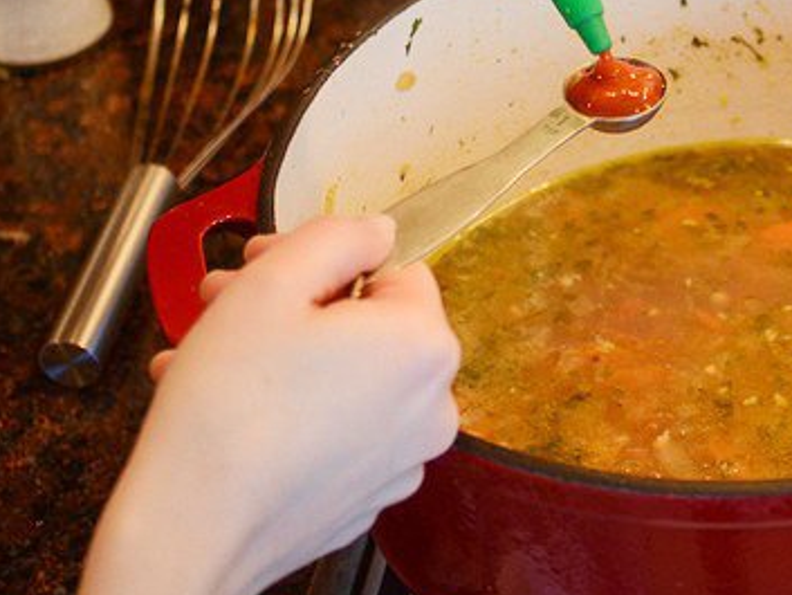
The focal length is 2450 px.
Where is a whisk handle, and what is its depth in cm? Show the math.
Position in the image: (106, 279)
Edges: (59, 382), (158, 165)
Apparent size = sqrt((158 - 59)^2 + (382 - 165)^2) = 239 px
True size: about 8.2 cm
Depth = focal length * true size / apparent size = 2450 * 8.2 / 239 = 84.1 cm
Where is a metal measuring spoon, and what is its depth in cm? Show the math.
Position in the image: (503, 171)
Edges: (371, 275), (658, 70)
Apparent size = sqrt((658 - 371)^2 + (275 - 70)^2) = 353 px
True size: about 10.0 cm
Depth = focal length * true size / apparent size = 2450 * 10.0 / 353 = 69.4 cm
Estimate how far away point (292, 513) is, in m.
0.577
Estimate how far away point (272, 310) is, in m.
0.574
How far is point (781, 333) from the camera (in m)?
0.800
